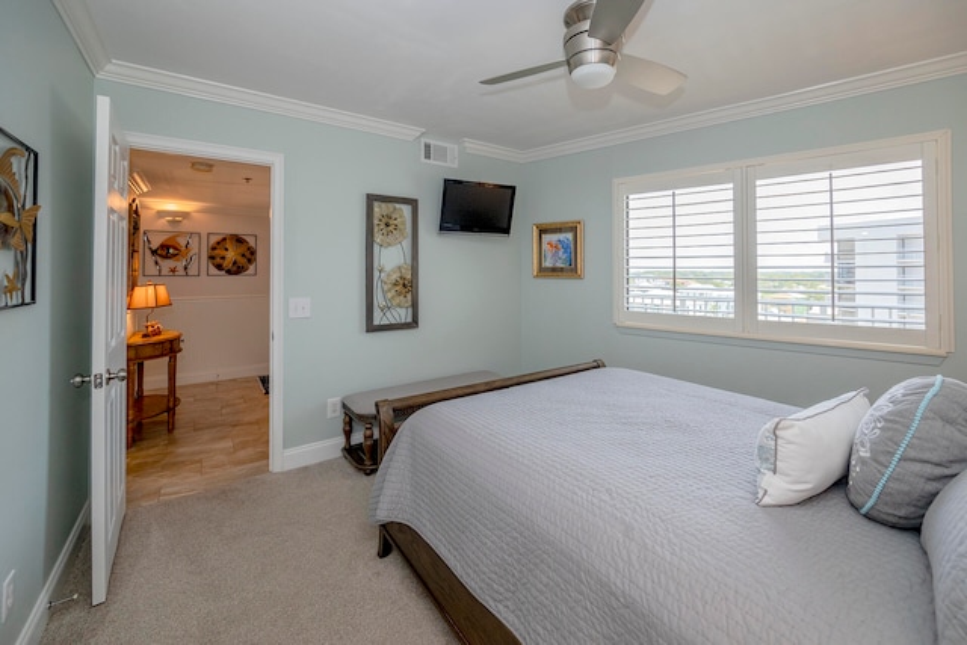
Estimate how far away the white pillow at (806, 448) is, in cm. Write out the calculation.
Endpoints: (866, 389), (758, 505)
Actual size ≈ 40.9 cm
Apparent size = √((866 - 758)² + (505 - 389)²) = 158 px
Focal length ≈ 440 px
Depth = focal length × actual size / apparent size = 440 × 40.9 / 158 = 113.9 cm
